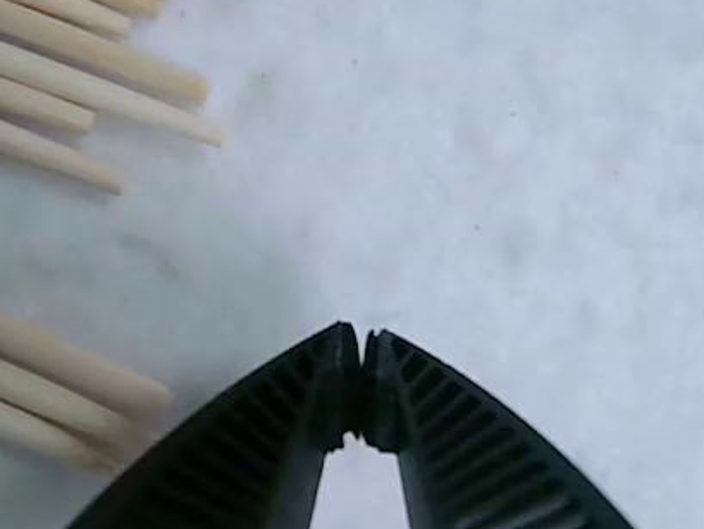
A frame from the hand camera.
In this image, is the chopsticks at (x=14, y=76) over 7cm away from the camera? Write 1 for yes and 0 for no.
1

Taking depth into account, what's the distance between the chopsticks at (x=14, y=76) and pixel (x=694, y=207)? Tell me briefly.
Straight-line distance, the chopsticks at (x=14, y=76) to pixel (x=694, y=207): 15.2cm.

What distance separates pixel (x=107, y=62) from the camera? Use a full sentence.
The range from the camera to pixel (x=107, y=62) is 15.7cm.

